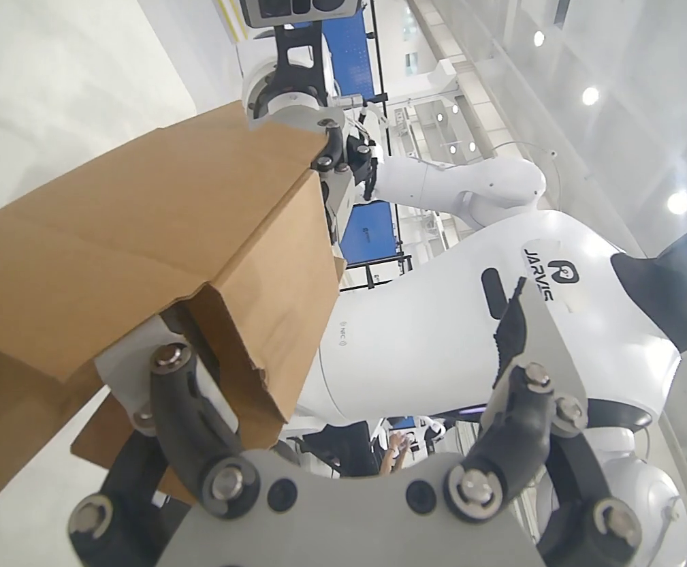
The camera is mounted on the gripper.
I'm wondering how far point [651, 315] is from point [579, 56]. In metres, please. 5.668 m.
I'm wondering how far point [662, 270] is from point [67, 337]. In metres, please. 0.575 m.
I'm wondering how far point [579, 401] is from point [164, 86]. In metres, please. 0.691 m.
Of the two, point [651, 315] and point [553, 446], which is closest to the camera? Point [553, 446].
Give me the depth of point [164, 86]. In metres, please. 0.536 m.
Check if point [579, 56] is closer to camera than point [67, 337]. No.
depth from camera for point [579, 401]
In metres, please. 0.080 m.
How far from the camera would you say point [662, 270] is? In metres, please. 0.391 m.
